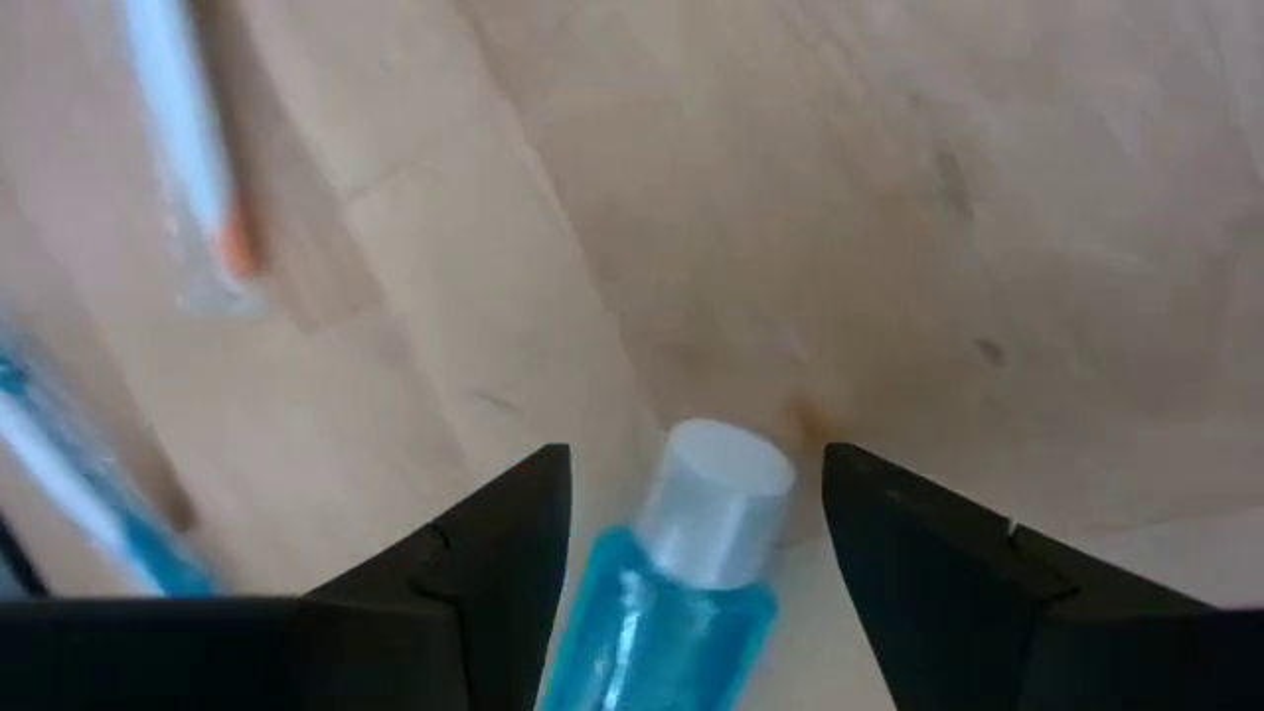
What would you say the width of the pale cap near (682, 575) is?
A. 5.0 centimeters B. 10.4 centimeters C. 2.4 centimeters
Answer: C. 2.4 centimeters
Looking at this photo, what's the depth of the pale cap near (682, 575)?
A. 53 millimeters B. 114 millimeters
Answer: B. 114 millimeters
